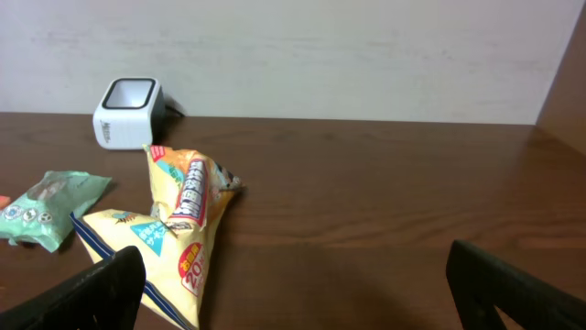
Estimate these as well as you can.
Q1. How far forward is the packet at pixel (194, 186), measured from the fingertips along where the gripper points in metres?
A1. 0.165 metres.

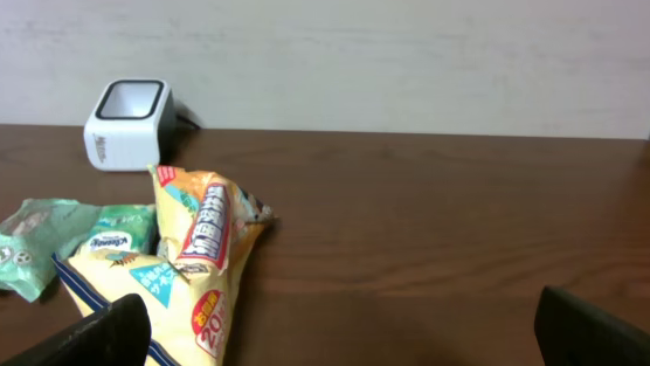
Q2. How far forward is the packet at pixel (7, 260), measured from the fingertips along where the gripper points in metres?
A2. 0.167 metres.

